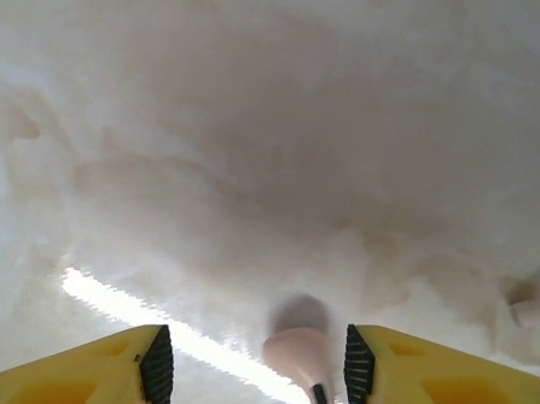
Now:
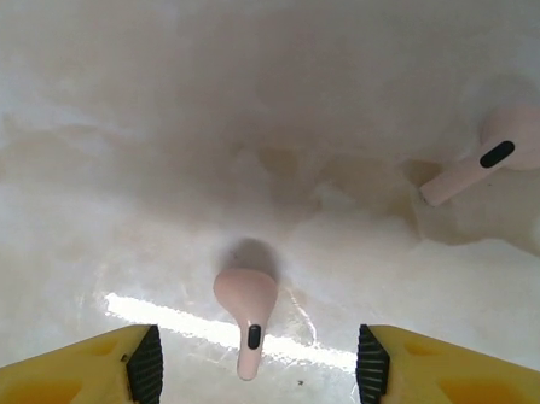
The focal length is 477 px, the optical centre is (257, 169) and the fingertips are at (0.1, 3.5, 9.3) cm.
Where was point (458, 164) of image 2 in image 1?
out of view
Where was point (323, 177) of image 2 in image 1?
[419, 271]
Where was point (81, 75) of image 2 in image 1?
[202, 110]
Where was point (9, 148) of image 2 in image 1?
[101, 163]
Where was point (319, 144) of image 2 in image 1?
[425, 239]
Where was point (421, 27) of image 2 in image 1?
out of view
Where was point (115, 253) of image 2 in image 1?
[181, 296]
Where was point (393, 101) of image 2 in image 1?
[509, 218]
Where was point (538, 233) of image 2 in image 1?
out of view
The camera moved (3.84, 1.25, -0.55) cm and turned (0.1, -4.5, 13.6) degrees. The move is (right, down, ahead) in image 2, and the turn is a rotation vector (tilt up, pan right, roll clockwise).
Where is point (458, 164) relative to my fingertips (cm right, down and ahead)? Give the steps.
Same point in image 1: out of view, so can't triangulate
Estimated depth ≈ 11.0 cm
Right of the camera = (x - centre x) · depth / focal length = (458 - 257) · 11.0 / 477 = 4.6 cm
Down from the camera = (y - centre y) · depth / focal length = (164 - 169) · 11.0 / 477 = -0.1 cm
Offset = (right, down, depth) - fingertips = (4.6, -0.1, 11.0) - (0.1, 3.5, 9.3) = (4.5, -3.6, 1.7) cm
Would the fingertips close on that exact spot? no
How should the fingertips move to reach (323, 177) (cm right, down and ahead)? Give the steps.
Same point in image 1: (419, 271)
Lens distortion: small
Without the rotation = (419, 271) rotated by (-0.1, 4.5, -13.6) degrees = (482, 228)
Disparity in x = 482 - 323 = 159 px
Pixels from centre = 482 - 257 = 225 px
Depth = (focal length · move right - pixels from centre · move ahead) / disparity = (477 · 3.84 - 225 · (-0.55)) / 159 = (1831.68 - (-123.75)) / 159 = 1955.43 / 159 = 12.3 cm
Right of the camera = (x - centre x) · depth / focal length = (323 - 257) · 12.3 / 477 = 1.7 cm
Down from the camera = (y - centre y) · depth / focal length = (177 - 169) · 12.3 / 477 = 0.2 cm
Offset = (right, down, depth) - fingertips = (1.7, 0.2, 12.3) - (0.1, 3.5, 9.3) = (1.6, -3.3, 3.0) cm
Would the fingertips close on that exact spot? no
